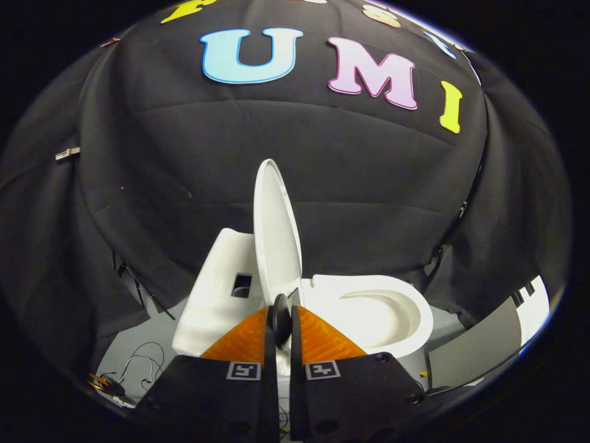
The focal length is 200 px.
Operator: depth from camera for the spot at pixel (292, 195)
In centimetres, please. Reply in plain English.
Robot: The camera sees the spot at pixel (292, 195) at a depth of 71.7 centimetres.
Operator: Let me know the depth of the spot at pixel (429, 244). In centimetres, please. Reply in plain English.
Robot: Looking through the camera, the spot at pixel (429, 244) is about 97.6 centimetres away.
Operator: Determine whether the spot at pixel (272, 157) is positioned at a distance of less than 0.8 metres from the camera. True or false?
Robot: True
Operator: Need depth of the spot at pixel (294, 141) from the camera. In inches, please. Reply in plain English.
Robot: The distance from the camera to the spot at pixel (294, 141) is 24.1 inches.
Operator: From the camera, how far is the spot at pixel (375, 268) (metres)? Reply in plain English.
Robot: From the lens, the spot at pixel (375, 268) is about 1.026 metres away.
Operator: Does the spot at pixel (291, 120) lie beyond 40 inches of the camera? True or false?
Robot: False
